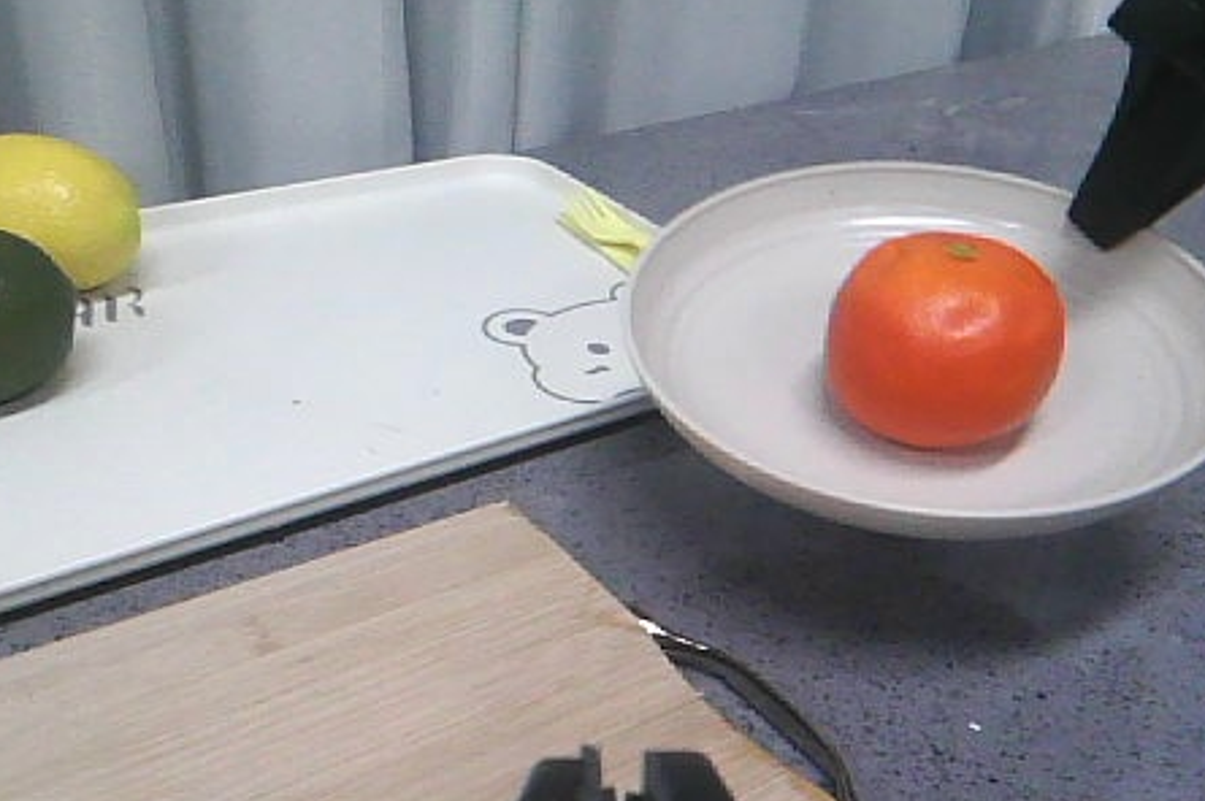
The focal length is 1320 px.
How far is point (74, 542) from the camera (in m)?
0.43
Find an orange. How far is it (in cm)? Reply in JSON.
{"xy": [946, 323], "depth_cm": 39.6}
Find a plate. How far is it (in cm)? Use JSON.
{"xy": [735, 285], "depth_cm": 47.4}
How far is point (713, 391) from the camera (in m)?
0.44
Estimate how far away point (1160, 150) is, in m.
0.44
